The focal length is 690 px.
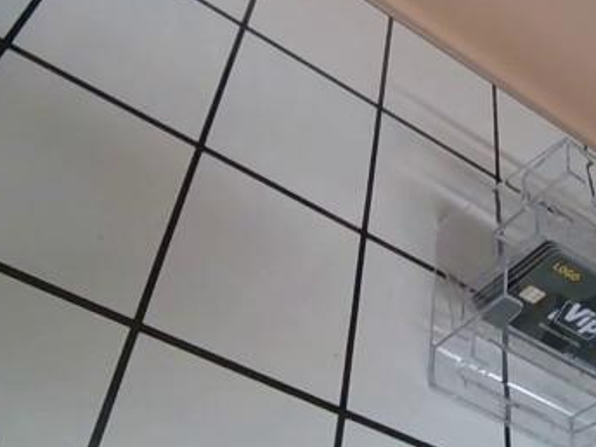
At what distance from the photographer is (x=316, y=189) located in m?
0.363

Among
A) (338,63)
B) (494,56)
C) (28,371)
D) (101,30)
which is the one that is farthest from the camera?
(494,56)

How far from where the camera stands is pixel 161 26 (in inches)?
14.16

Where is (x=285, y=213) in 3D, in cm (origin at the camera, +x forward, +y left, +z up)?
(34.4, 0.6, 0.5)

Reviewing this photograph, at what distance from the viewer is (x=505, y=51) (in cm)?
52.7

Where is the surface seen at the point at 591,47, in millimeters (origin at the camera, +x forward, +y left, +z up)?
(521, -229, 137)

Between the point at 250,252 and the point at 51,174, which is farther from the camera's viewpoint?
the point at 250,252

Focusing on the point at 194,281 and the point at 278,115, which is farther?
the point at 278,115

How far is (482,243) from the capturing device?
0.419m

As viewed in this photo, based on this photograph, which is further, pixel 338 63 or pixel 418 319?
pixel 338 63

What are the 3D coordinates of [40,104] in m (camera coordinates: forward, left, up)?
(0.298, 0.112, 0.052)

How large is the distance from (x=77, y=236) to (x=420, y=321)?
178 mm

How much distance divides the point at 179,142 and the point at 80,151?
0.050 meters

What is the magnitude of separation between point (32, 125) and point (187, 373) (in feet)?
0.404

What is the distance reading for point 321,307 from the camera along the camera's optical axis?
12.94 inches

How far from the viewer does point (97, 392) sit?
0.255 meters

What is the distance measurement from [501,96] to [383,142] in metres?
0.156

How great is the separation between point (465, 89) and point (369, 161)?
0.139 m

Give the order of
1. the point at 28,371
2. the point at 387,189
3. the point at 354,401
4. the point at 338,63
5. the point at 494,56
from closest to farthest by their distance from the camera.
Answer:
the point at 28,371 → the point at 354,401 → the point at 387,189 → the point at 338,63 → the point at 494,56

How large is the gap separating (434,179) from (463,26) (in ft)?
0.528

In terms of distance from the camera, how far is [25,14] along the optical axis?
0.316 m

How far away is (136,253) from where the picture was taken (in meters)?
0.289

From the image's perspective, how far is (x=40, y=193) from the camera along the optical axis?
279mm
